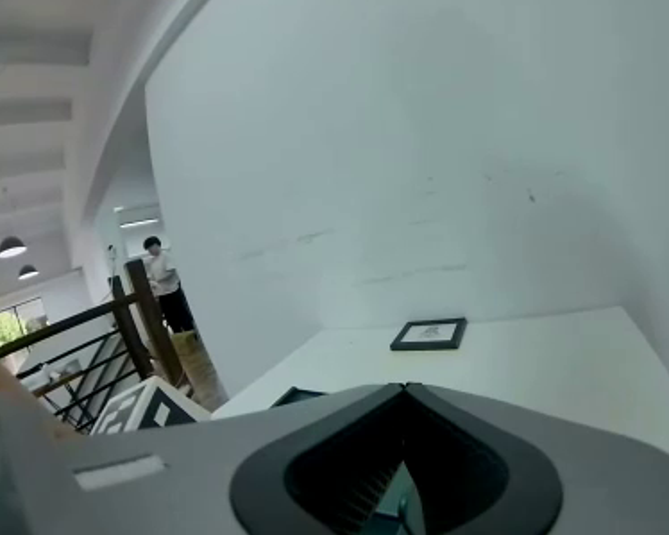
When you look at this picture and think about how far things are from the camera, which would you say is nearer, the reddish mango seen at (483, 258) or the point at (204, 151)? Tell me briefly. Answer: I don't see any reddish mango in this image.
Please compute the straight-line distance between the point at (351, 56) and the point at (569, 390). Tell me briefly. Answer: I get 0.782 meters.
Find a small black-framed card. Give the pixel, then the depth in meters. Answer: (428, 333), 0.557 meters
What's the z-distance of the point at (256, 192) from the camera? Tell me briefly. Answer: Somewhere near 0.838 meters.
